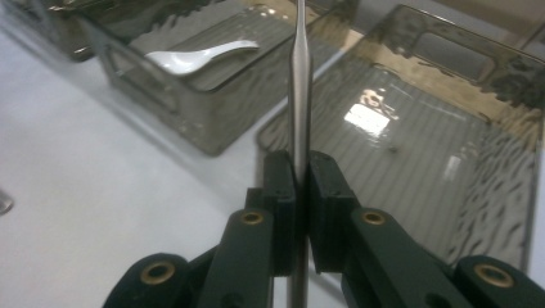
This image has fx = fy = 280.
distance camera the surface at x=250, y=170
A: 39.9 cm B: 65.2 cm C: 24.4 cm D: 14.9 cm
C
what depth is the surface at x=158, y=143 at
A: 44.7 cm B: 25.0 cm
B
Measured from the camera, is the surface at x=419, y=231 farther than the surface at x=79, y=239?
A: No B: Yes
B
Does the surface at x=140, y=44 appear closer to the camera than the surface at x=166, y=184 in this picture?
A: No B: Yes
A
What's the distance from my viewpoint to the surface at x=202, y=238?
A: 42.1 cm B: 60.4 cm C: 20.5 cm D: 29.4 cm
C
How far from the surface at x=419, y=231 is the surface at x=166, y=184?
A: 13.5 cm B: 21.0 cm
B
